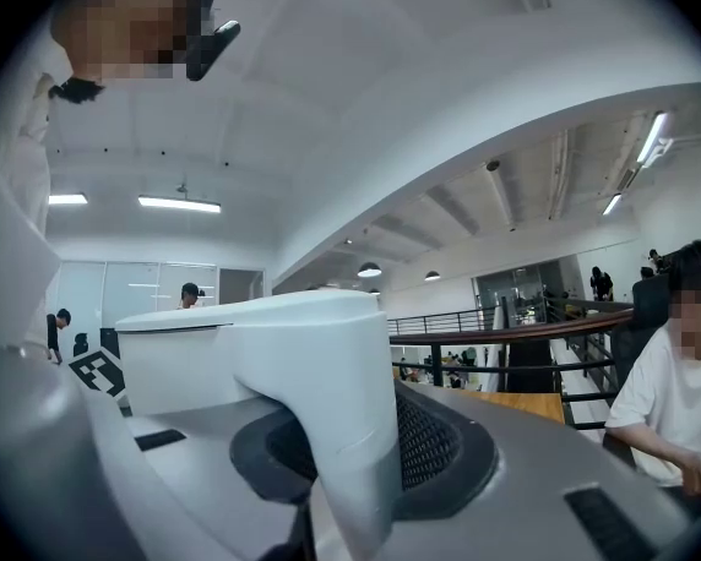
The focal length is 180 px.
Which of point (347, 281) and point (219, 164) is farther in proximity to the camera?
point (347, 281)

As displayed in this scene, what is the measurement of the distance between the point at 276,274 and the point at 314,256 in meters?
1.354

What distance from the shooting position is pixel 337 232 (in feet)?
6.860

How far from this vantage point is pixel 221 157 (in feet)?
7.611

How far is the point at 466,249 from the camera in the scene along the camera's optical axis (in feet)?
17.486

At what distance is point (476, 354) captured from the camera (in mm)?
4562

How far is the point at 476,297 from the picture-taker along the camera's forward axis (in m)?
5.078

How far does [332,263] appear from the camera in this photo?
5832 millimetres

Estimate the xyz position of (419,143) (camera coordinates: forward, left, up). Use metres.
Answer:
(1.275, -0.547, 1.127)

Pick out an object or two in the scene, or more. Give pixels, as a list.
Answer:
- handle (337, 393)

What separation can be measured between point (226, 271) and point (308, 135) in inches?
113.06

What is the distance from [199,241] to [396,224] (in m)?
4.491

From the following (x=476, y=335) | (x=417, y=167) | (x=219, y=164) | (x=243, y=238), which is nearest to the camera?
(x=476, y=335)

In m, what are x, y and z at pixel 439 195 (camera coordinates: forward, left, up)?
(3.675, -1.941, 1.914)

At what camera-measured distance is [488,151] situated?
3.046ft

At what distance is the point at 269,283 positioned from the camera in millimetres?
3787

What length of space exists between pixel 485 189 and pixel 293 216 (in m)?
4.028

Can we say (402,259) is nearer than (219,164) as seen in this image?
No
